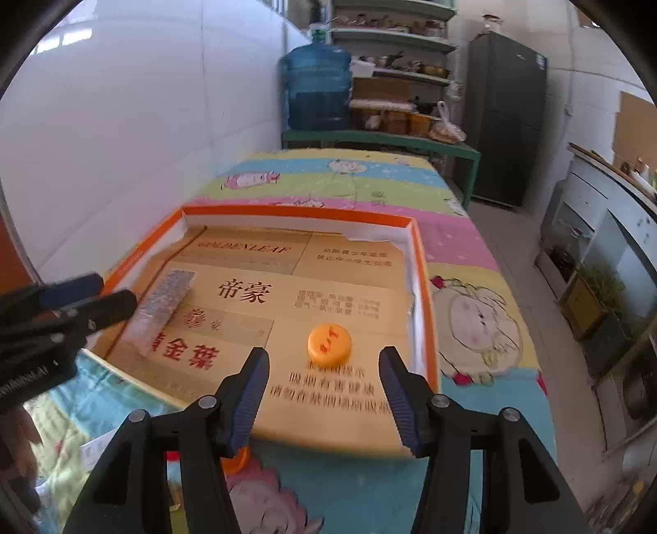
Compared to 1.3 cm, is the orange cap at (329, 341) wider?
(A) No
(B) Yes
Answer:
B
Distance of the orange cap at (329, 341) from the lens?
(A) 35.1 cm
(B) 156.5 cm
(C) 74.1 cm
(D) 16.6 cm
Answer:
D
